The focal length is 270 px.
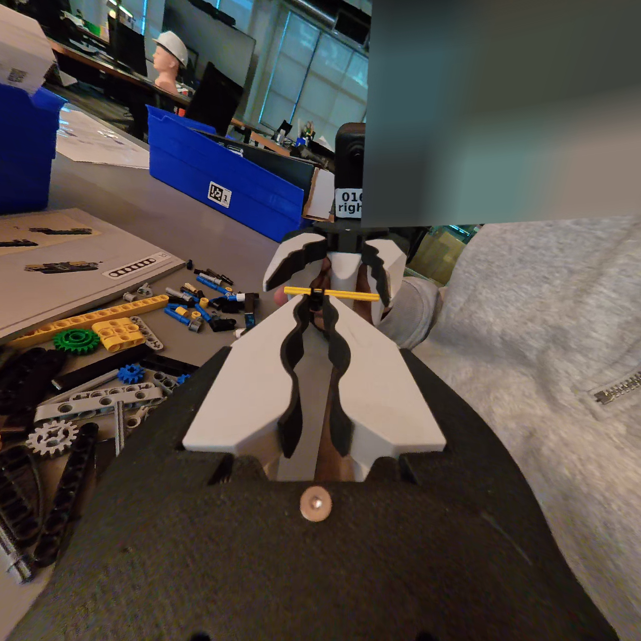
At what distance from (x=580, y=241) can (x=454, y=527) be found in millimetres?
241

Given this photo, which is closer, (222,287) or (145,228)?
(222,287)

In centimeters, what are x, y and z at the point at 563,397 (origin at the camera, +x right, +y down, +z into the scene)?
(15.2, 4.8, 16.8)

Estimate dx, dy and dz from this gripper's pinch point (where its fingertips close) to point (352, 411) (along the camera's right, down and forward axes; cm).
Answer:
(0.8, 3.9, -8.0)

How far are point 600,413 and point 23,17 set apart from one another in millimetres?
461

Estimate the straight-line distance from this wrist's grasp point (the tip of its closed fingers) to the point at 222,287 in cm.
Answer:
18.8

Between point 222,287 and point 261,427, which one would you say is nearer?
point 261,427

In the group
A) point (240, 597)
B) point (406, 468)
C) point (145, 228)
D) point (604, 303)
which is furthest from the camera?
point (145, 228)

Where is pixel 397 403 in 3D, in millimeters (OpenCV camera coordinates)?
(21, 23, 75)

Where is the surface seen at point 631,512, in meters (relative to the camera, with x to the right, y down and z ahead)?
(0.128, 0.079, 0.111)

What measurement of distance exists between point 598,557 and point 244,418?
16.2 centimetres

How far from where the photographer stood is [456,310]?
0.288 meters

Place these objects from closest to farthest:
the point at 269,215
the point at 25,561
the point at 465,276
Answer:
the point at 25,561 < the point at 465,276 < the point at 269,215

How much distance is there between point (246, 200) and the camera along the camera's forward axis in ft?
1.539

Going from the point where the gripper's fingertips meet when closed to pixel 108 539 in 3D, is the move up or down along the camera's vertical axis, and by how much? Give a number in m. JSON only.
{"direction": "down", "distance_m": 0.054}

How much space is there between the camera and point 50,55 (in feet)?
0.681

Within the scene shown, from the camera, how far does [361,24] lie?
4.330 metres

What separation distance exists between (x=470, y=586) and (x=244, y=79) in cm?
681.7

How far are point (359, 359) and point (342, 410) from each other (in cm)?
2.2

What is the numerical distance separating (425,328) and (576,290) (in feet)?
0.534

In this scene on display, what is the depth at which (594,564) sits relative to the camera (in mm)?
114

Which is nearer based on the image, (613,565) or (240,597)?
(240,597)

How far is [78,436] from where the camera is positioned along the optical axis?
13.0 cm

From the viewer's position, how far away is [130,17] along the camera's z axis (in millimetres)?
3936

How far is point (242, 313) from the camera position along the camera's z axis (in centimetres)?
28.0

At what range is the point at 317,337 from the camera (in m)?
0.308

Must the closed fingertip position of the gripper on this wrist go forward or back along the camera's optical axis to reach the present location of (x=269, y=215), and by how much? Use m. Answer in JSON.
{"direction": "forward", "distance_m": 0.321}
